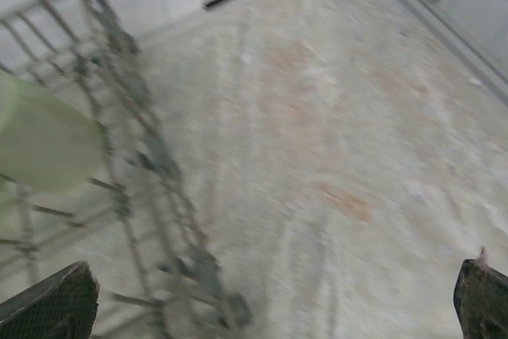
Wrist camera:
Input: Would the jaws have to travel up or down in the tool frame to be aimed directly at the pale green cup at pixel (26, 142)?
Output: Down.
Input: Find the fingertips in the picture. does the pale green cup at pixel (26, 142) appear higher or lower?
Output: Higher.
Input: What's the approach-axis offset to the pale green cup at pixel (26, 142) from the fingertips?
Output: 0.166 metres.
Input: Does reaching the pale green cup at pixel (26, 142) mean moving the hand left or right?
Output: Left.
